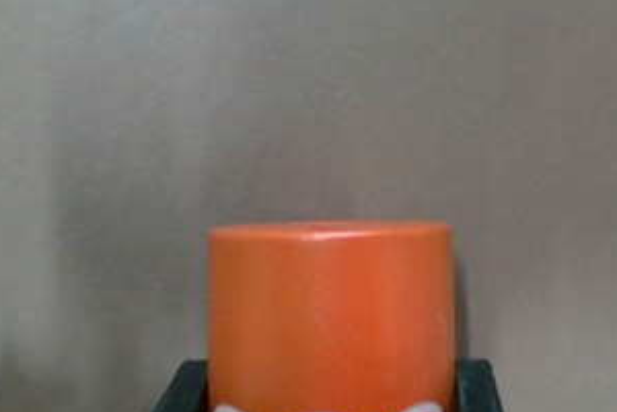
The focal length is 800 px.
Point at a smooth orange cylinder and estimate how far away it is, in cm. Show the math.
Position in the image: (332, 314)
Edge pixels: (210, 404), (451, 404)
Apparent size = 451 - 210 = 241 px
True size ≈ 4.1 cm
Depth = focal length × true size / apparent size = 800 × 4.1 / 241 = 13.6 cm
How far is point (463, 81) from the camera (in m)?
0.179
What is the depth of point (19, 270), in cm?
16.7
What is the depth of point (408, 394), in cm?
12.9
